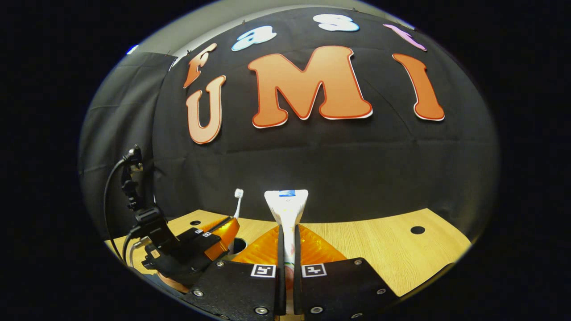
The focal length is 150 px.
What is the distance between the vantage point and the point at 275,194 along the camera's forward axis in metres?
0.167

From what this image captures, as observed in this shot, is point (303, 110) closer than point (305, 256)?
No

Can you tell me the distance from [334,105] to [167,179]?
2.913 ft

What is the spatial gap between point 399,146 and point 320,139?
0.791 ft

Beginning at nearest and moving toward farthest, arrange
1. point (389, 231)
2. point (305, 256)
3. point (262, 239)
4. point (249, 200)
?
point (305, 256) → point (262, 239) → point (389, 231) → point (249, 200)

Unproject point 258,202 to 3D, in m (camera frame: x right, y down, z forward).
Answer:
(-0.108, 0.156, 0.503)

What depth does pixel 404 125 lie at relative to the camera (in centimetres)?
28.9

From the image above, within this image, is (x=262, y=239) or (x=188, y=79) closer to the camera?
(x=262, y=239)

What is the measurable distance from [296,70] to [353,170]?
0.378 meters

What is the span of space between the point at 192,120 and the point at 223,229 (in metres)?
0.594

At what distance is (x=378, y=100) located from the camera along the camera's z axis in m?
0.296

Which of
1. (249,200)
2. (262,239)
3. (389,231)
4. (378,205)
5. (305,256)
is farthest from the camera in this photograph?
(249,200)

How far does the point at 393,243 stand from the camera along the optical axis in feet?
0.785

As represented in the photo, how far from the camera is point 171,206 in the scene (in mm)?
607

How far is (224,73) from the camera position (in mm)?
430

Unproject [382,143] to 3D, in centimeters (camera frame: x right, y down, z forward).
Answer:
(26.3, -6.7, 33.0)

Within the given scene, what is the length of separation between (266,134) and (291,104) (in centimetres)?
12.9

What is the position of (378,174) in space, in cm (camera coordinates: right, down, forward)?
(26.8, 3.1, 35.7)

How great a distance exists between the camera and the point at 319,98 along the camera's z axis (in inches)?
13.77

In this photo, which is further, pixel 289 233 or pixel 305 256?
pixel 289 233

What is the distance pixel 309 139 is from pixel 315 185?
15.6cm

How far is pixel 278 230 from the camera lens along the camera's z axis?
0.403 feet

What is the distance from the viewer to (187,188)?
0.627 meters
